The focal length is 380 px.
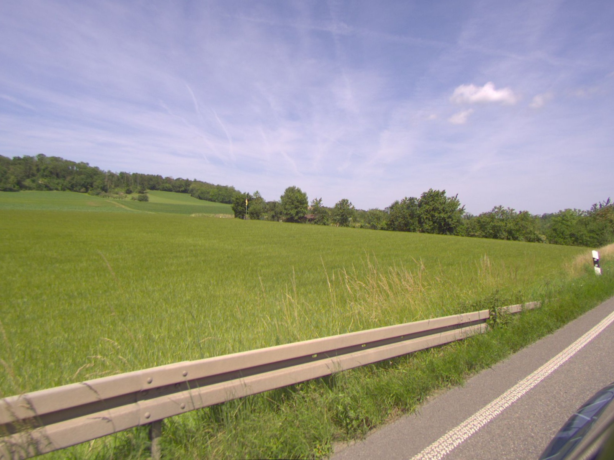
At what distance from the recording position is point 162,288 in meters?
13.0

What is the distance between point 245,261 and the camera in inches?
806

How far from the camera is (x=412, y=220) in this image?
79.3 metres

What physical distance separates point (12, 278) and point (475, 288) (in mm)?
18370

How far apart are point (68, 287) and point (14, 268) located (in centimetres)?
542

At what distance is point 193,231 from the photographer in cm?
3932

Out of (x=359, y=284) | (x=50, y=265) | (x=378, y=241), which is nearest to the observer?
(x=359, y=284)

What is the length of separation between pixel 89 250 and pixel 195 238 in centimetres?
1224

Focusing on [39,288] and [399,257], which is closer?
[39,288]

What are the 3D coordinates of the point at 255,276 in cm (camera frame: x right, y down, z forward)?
(-219, 193, 1608)

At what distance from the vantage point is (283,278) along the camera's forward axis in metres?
15.9

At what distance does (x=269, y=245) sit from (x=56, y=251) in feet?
48.5

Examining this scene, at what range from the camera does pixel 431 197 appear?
78.9 metres

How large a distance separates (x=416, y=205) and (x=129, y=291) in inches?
2901

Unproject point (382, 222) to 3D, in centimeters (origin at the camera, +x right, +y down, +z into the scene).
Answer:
(1555, -140, 8049)

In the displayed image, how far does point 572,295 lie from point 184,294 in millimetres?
10323

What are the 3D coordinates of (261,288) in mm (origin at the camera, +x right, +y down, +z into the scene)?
(-1644, 2046, 13792)

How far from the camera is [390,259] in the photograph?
25091mm

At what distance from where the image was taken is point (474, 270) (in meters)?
22.2

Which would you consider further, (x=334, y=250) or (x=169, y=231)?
(x=169, y=231)

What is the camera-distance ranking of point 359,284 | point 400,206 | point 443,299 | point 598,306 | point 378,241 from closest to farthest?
point 598,306 < point 443,299 < point 359,284 < point 378,241 < point 400,206

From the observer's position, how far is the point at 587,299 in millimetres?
8114

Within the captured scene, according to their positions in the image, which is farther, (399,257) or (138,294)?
(399,257)
